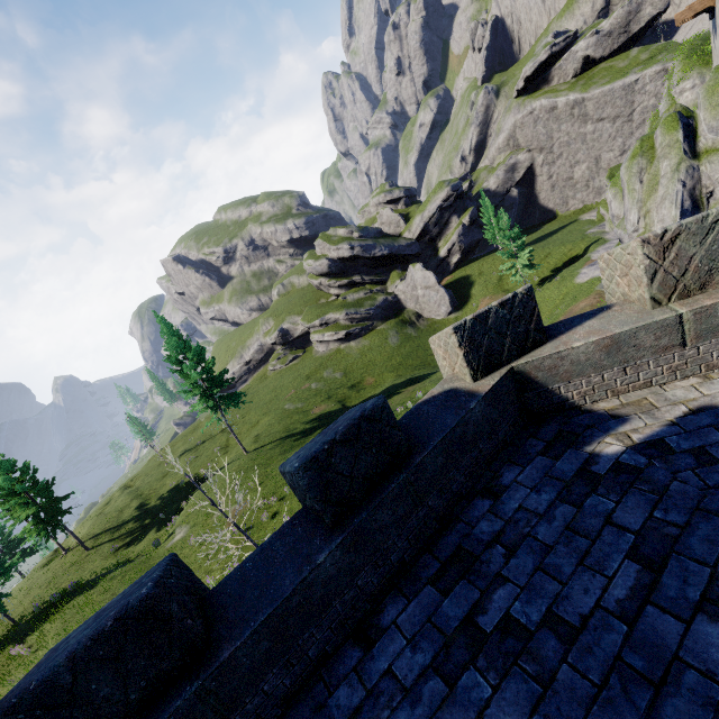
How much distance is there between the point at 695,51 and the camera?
111 ft

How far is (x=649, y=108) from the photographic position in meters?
44.7

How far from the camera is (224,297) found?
7931cm

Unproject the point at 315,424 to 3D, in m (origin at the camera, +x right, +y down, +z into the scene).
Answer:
(-4.57, 6.65, 37.03)

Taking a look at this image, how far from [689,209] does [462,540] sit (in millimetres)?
25224

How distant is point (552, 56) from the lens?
175 feet

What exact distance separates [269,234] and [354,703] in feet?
268

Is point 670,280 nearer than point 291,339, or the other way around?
point 670,280

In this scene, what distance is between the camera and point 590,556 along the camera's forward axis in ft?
12.0

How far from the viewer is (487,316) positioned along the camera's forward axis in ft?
16.8

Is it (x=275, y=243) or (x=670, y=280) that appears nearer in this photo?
(x=670, y=280)

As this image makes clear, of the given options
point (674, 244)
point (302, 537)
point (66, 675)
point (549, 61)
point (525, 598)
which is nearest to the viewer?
point (66, 675)

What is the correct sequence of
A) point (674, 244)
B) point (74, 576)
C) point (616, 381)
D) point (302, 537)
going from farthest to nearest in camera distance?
1. point (74, 576)
2. point (616, 381)
3. point (674, 244)
4. point (302, 537)

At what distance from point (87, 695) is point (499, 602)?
3701 millimetres

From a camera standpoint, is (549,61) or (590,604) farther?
(549,61)

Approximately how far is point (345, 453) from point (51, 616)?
31942 millimetres

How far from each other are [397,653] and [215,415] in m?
32.8

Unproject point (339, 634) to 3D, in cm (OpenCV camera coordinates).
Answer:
(-22, 301, 395)

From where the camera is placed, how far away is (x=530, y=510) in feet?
14.4

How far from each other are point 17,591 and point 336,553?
49.4 m

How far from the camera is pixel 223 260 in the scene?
261ft

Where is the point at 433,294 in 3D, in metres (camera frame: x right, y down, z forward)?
(10.85, -9.52, 53.00)

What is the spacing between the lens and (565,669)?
300 centimetres
